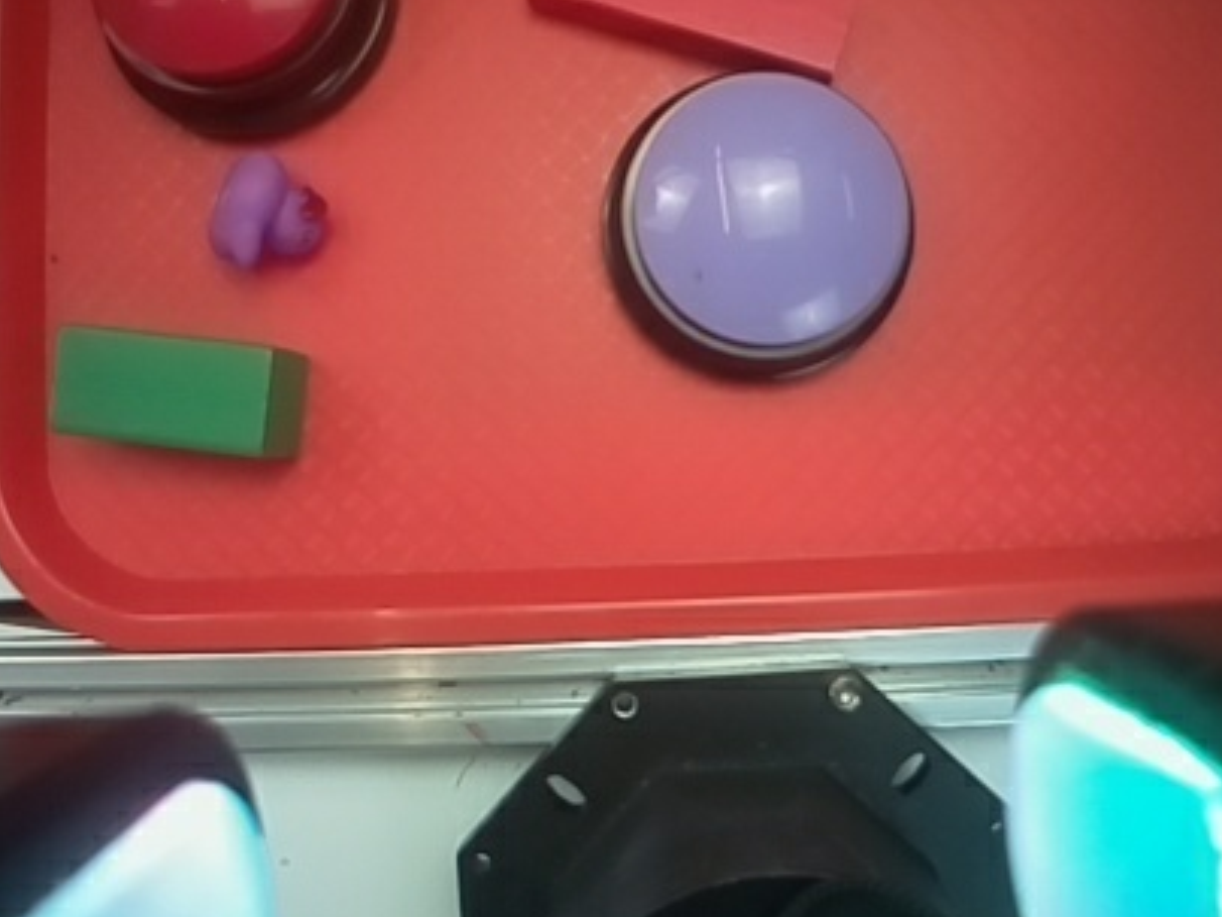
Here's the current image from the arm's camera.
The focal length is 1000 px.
In comparison with the red tray at pixel (1156,282), is the lavender button positioned left or right in the photo? Format: JSON
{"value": "left"}
Which side of the image would the lavender button move toward on its way to the green block at pixel (179,391), the left or the right? Format: JSON
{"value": "left"}
the move from the green block at pixel (179,391) to the purple toy at pixel (270,219) in camera left/right, up/down, forward/back? Give it in millimetres. Count right and down and forward as positive. Format: JSON
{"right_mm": 20, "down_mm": -47, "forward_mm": 11}
Which direction on screen, down or up, brings the green block at pixel (179,391) to the lavender button? Format: JSON
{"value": "up"}
Does the green block at pixel (179,391) measure more than 65 mm in width? Format: JSON
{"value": false}
Is the lavender button under 50 mm wide? Format: JSON
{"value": false}
